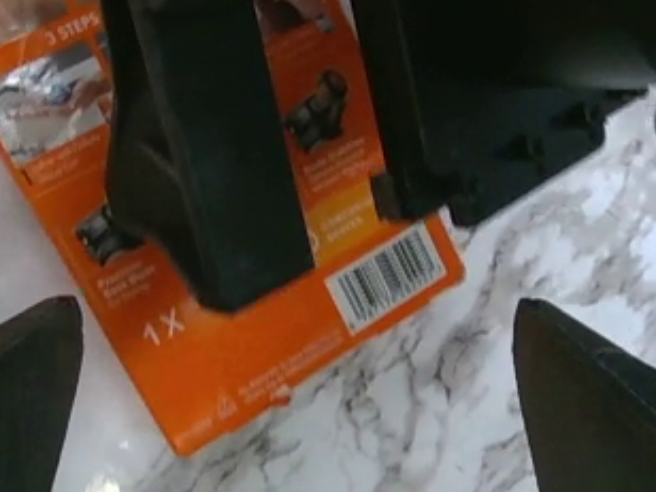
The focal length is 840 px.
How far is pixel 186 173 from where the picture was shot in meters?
0.134

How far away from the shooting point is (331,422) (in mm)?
264

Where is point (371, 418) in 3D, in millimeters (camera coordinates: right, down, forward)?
(14, 55, 270)

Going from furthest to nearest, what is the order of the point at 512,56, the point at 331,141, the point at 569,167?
the point at 331,141
the point at 569,167
the point at 512,56

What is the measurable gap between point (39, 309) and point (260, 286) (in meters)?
0.037

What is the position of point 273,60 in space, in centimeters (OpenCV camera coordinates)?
(-1.5, -5.0, 22.5)

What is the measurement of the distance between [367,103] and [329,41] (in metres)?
0.020

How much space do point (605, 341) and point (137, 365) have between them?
0.134 meters

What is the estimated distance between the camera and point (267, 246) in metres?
0.146

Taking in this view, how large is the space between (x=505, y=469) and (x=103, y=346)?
144mm

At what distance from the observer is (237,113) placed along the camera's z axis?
13.8 cm

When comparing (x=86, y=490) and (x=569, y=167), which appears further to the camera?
(x=86, y=490)

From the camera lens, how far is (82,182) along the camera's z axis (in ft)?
0.686

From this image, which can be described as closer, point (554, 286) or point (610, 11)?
point (610, 11)

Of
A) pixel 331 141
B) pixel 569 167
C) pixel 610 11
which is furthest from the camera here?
pixel 331 141

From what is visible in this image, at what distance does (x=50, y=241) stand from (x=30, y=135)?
3.6 centimetres

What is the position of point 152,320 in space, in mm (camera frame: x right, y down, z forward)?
(-46, 19, 217)

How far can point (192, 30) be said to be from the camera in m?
0.130

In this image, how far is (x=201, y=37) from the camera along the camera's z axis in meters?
0.131

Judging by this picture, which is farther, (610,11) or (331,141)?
(331,141)

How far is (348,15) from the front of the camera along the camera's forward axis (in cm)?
23.2

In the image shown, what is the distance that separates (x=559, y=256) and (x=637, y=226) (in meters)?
0.036

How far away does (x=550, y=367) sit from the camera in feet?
0.415
